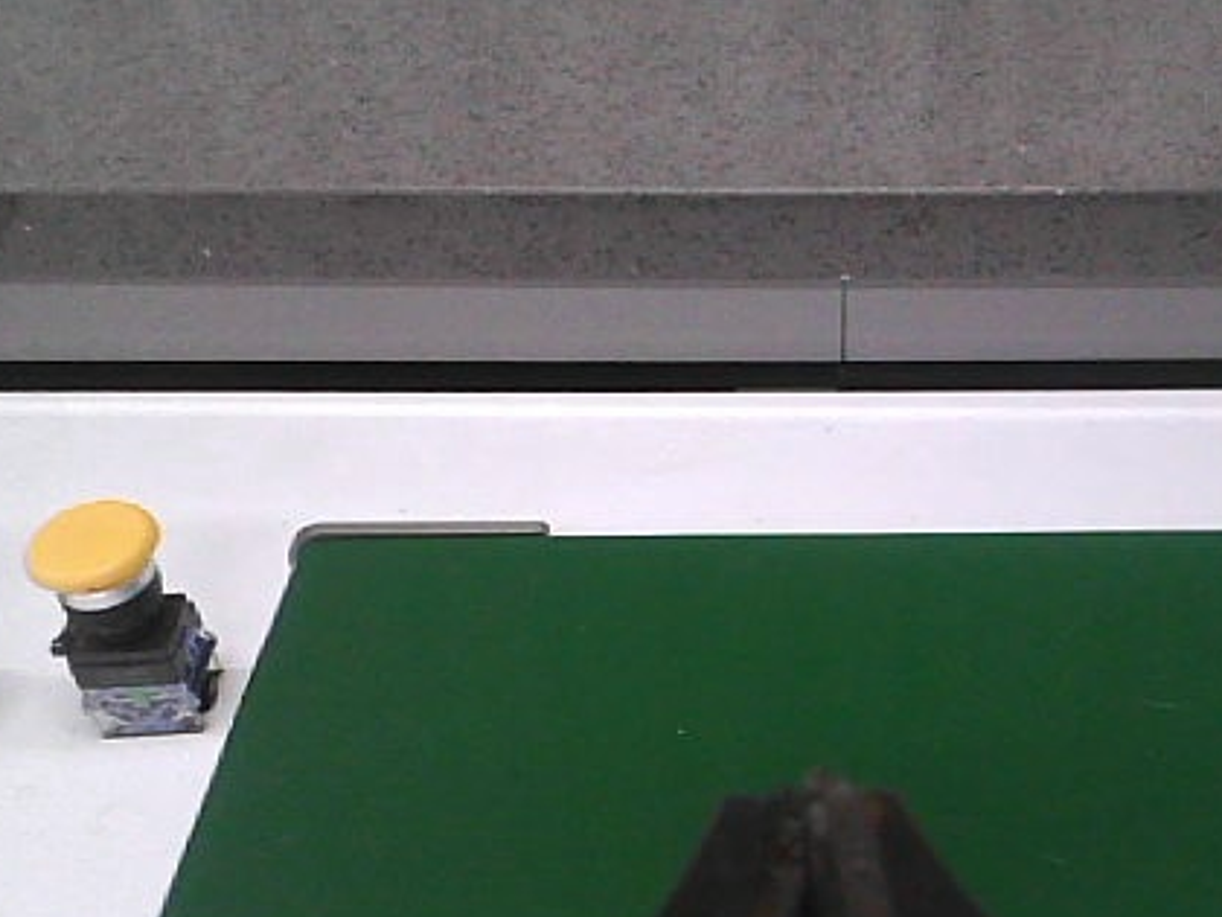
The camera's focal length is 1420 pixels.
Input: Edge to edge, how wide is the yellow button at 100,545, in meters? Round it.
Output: 0.04 meters.
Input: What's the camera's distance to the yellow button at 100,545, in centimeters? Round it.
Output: 43 centimeters.
